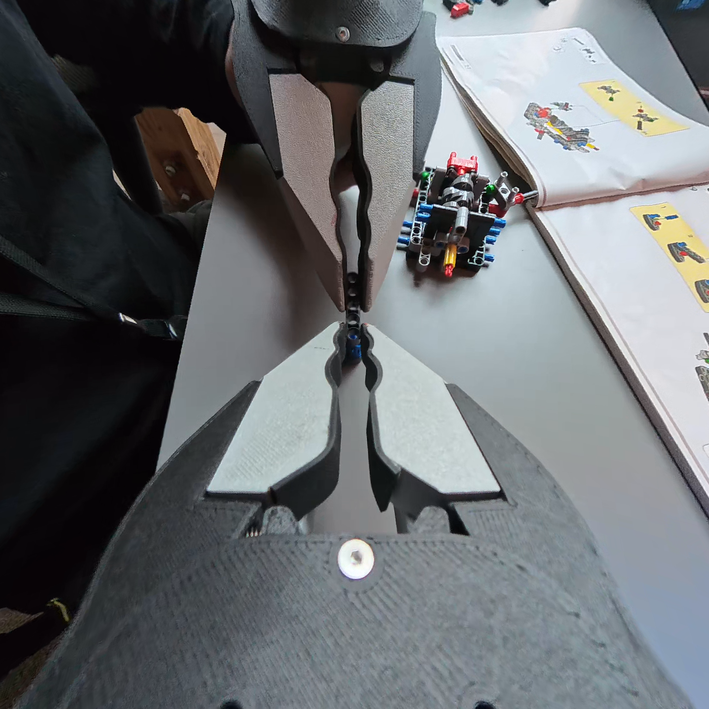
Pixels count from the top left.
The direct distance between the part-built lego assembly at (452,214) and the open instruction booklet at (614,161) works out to 18.5 cm.
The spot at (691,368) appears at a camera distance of 19.3 cm.
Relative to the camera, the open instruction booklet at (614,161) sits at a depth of 25.3 cm.
